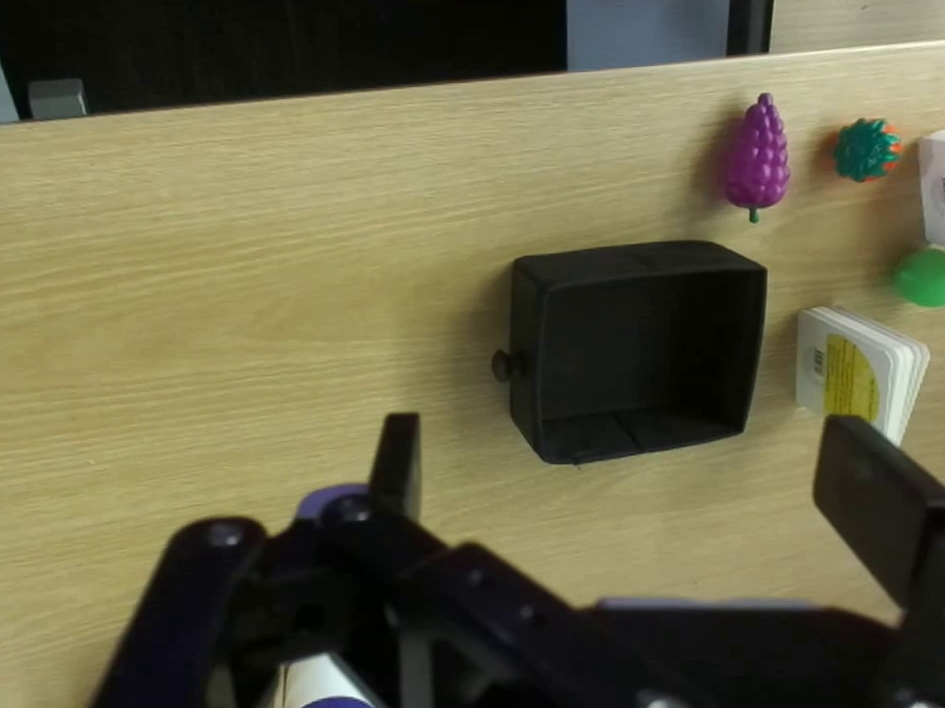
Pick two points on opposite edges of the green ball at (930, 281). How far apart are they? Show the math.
Real size ≈ 4.7 cm
Opposite edges: (930, 248), (930, 306)
Apparent size = 306 - 248 = 58 px
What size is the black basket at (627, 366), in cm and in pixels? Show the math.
Real size ≈ 19.9 cm
Opposite edges: (492, 364), (761, 339)
Apparent size = sqrt((761 - 492)^2 + (364 - 339)^2) = 270 px
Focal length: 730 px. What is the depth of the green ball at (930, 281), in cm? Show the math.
Depth = focal length * real size / apparent size = 730 * 4.7 / 58 = 59.2 cm
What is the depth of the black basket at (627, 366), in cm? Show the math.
Depth = focal length * real size / apparent size = 730 * 19.9 / 270 = 53.8 cm
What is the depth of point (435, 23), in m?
1.21
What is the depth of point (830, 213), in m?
0.58
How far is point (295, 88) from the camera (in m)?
1.20
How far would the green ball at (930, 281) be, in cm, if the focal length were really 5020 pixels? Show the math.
Depth = focal length * real size / apparent size = 5020 * 4.7 / 58 = 406.8 cm
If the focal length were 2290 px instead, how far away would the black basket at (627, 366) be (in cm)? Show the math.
Depth = focal length * real size / apparent size = 2290 * 19.9 / 270 = 168.8 cm
